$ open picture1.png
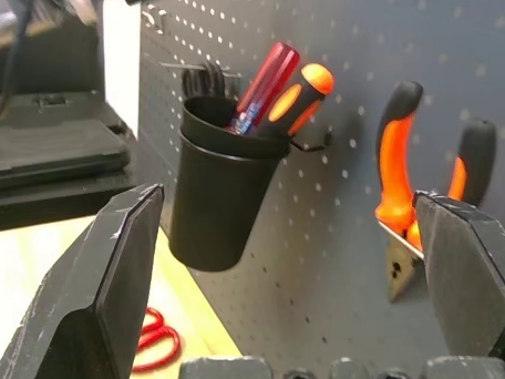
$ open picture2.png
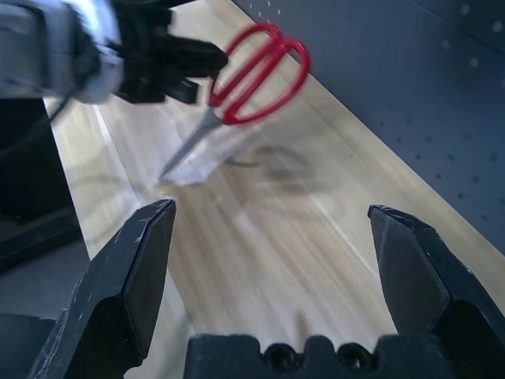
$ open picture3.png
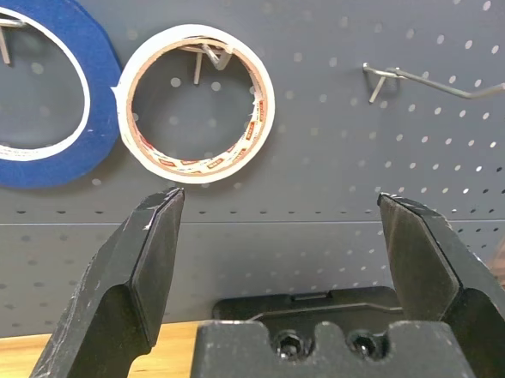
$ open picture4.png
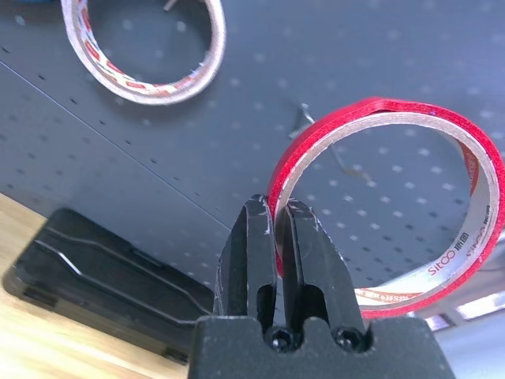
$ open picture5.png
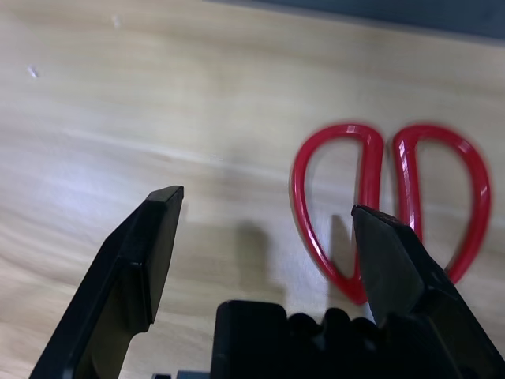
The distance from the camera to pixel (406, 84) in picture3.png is 242 mm.
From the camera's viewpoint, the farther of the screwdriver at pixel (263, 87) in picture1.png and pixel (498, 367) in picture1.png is the screwdriver at pixel (263, 87) in picture1.png.
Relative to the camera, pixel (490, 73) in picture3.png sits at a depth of 253 mm.
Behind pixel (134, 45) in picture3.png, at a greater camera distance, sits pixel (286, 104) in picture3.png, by 39 mm.
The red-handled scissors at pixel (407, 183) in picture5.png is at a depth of 132 mm.
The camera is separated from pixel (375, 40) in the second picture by 295 mm.
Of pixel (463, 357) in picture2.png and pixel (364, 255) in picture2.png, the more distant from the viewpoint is pixel (364, 255) in picture2.png.
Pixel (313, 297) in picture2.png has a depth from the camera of 250 mm.
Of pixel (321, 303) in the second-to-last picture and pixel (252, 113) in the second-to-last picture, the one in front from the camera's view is pixel (321, 303) in the second-to-last picture.
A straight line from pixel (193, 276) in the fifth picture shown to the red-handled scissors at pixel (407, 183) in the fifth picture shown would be 101 mm long.
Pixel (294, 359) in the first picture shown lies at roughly 419 mm from the camera.
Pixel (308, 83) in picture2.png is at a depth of 394 mm.
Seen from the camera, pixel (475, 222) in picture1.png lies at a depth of 101 mm.
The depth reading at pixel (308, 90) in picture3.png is 229 mm.
